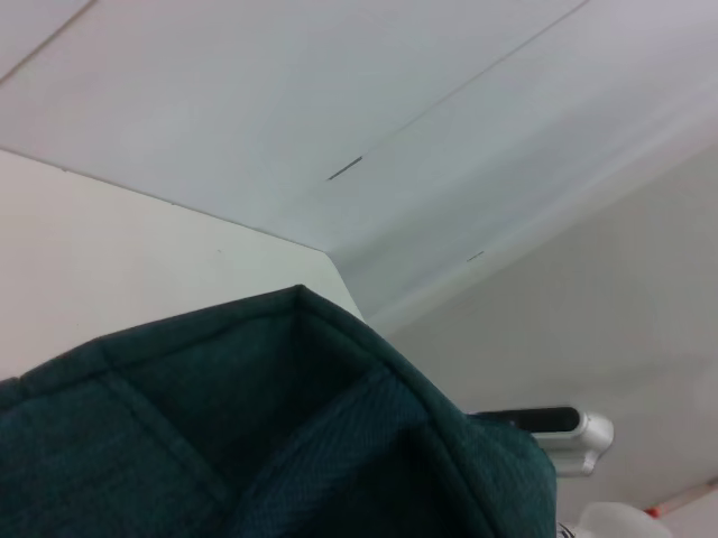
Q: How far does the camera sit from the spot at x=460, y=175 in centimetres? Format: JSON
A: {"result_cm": 90.1}
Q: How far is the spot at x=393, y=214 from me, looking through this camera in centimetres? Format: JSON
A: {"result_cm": 92.2}
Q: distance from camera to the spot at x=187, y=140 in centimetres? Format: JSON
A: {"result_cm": 53.2}
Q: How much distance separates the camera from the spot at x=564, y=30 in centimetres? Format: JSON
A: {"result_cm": 66.6}
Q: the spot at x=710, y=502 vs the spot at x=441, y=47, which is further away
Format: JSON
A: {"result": "spot at x=710, y=502"}
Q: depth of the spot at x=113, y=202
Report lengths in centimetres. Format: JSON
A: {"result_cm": 53.0}
